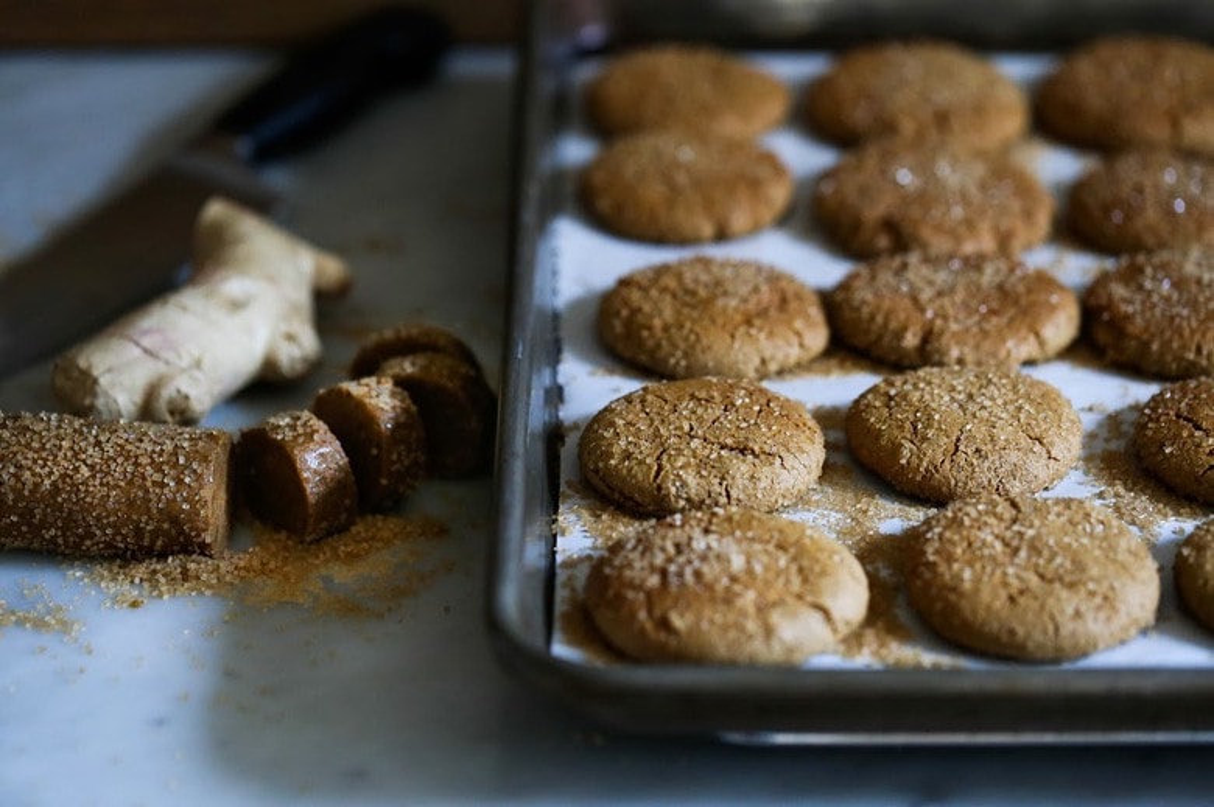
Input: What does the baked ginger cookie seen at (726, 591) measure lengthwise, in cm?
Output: Approximately 7.3 cm.
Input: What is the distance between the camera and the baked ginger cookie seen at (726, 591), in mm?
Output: Roughly 561 mm from the viewpoint.
